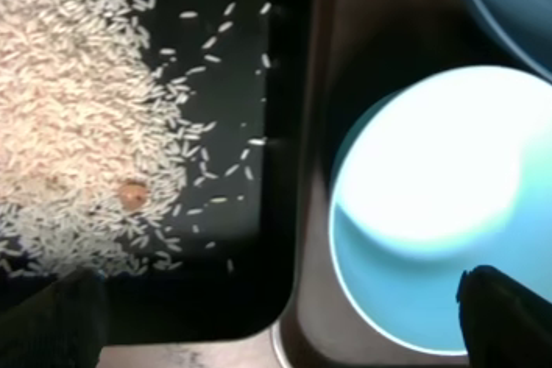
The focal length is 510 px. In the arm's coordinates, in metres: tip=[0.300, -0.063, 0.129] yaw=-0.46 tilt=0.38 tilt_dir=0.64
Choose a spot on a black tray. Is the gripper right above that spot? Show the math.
Black tray: at (279, 145)
Spot straight below the gripper: (223, 153)
Gap right in the image ≈ 0.025 m
Gap up in the image ≈ 0.004 m
Image right, in the arm's axes = (cos(yaw), sin(yaw)) = (cos(-0.46), sin(-0.46)) = (0.896, -0.444)
Image up, in the arm's axes = (-sin(yaw), cos(yaw)) = (0.444, 0.896)
Move = gap right × image right + gap up × image up = 0.025 × (0.896, -0.444) + 0.004 × (0.444, 0.896) = (0.024, -0.008) m
New position = tip + move = (0.300, -0.063) + (0.024, -0.008) = (0.324, -0.071) m
Distance to move = √(0.024² + (-0.008)²) = 0.025 m
Lined up (within 0.02 m)? 0.025 ≥ 0.02, so no
